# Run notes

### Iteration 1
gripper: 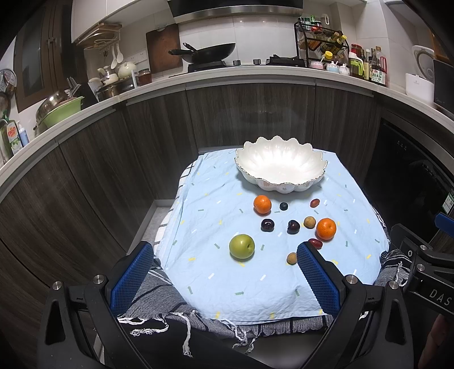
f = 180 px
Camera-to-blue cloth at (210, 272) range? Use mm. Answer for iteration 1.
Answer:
The camera is separated from the blue cloth at (210, 272) by 309 mm.
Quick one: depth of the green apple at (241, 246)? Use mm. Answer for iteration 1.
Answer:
The green apple at (241, 246) lies at roughly 307 mm from the camera.

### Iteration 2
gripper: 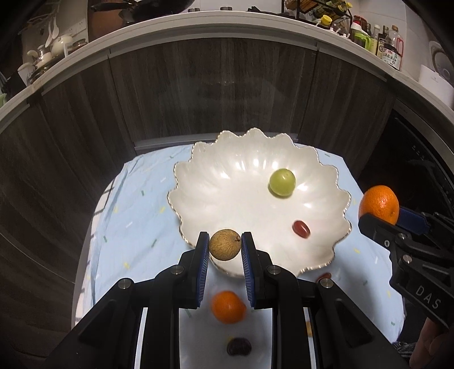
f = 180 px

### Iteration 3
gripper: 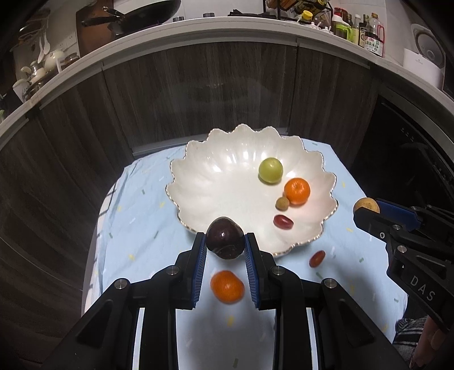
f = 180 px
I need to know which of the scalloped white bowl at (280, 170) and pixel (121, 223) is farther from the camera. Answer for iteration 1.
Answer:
Comparing pixel (121, 223) and the scalloped white bowl at (280, 170), the more distant object is pixel (121, 223).
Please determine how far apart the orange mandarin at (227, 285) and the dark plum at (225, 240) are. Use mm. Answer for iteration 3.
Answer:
The straight-line distance between the orange mandarin at (227, 285) and the dark plum at (225, 240) is 114 mm.

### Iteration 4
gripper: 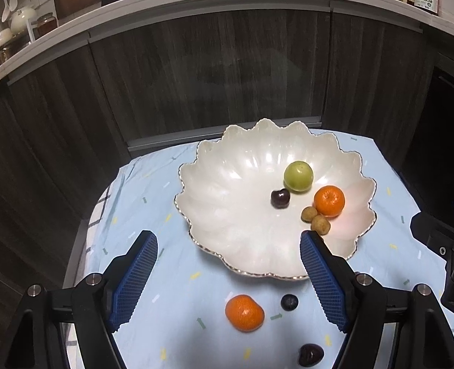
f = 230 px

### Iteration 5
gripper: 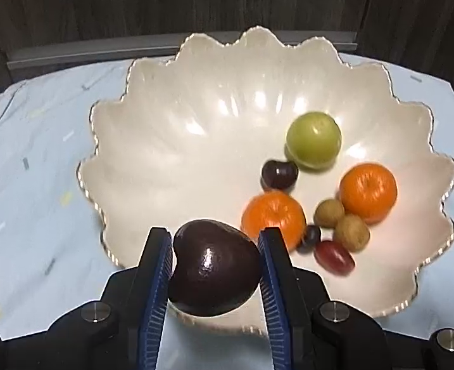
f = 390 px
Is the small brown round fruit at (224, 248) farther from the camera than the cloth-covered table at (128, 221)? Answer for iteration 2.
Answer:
no
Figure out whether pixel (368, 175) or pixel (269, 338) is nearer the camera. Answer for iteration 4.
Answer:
In the depth comparison of pixel (269, 338) and pixel (368, 175), the closer one is pixel (269, 338).
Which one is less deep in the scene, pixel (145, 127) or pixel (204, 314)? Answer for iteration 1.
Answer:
Between pixel (145, 127) and pixel (204, 314), the lens is nearest to pixel (204, 314).
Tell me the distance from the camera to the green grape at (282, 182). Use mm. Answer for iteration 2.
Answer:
Looking through the camera, the green grape at (282, 182) is about 284 mm away.
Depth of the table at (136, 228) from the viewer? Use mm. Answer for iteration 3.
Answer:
The photo places the table at (136, 228) at a depth of 284 mm.
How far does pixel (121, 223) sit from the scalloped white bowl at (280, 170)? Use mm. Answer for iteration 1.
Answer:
In the real scene, the scalloped white bowl at (280, 170) and pixel (121, 223) are separated by 795 mm, point to point.
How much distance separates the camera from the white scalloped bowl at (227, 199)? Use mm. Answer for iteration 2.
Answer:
The distance from the camera to the white scalloped bowl at (227, 199) is 306 mm.
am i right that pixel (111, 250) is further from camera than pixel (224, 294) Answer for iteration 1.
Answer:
yes
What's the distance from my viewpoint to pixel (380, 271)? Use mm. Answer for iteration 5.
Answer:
The camera depth at pixel (380, 271) is 263 mm.
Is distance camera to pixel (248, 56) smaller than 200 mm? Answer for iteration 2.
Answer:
no
